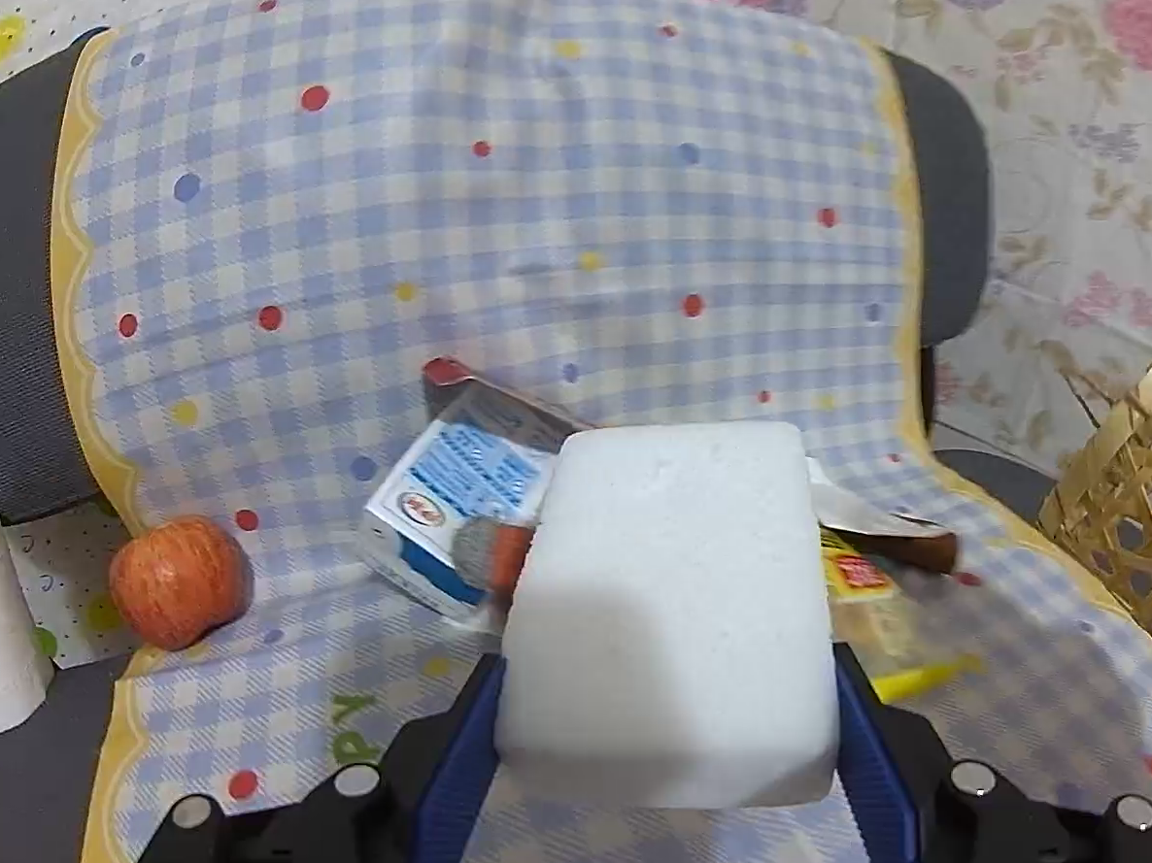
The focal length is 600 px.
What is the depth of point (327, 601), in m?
0.29
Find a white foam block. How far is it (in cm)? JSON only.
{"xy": [667, 640], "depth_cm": 11.3}
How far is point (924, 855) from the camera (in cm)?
6.2
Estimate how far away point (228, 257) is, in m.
0.21
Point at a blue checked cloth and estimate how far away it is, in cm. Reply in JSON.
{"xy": [625, 201], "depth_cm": 31.3}
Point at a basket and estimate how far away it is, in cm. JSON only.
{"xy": [1121, 513], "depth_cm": 15.5}
